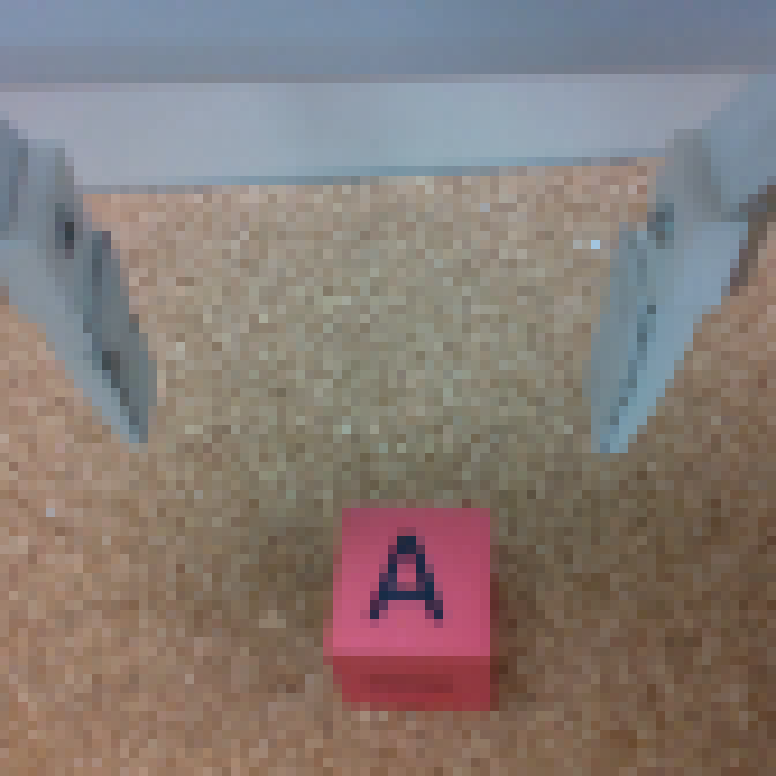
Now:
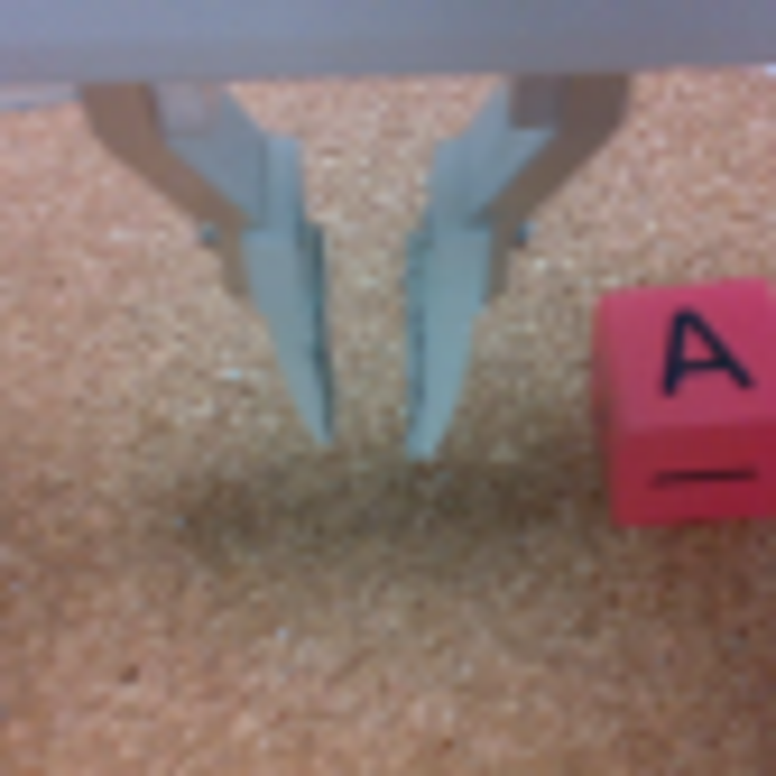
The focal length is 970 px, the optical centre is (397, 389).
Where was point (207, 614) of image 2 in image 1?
out of view
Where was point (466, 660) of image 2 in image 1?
out of view
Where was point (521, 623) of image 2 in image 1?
out of view
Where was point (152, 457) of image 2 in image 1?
out of view
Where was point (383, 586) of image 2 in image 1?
[141, 742]
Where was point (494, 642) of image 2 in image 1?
out of view
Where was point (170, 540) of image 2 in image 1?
out of view
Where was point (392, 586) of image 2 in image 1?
[149, 743]
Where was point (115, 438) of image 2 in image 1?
out of view
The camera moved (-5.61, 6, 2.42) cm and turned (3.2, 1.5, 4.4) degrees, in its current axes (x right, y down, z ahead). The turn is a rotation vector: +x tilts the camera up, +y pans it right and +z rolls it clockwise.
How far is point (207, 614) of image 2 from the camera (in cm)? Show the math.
Match in image 1: out of view, so can't triangulate
Depth by eye ~ 20.1 cm
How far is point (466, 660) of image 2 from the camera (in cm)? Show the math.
Match in image 1: out of view, so can't triangulate
Depth by eye ~ 18.8 cm
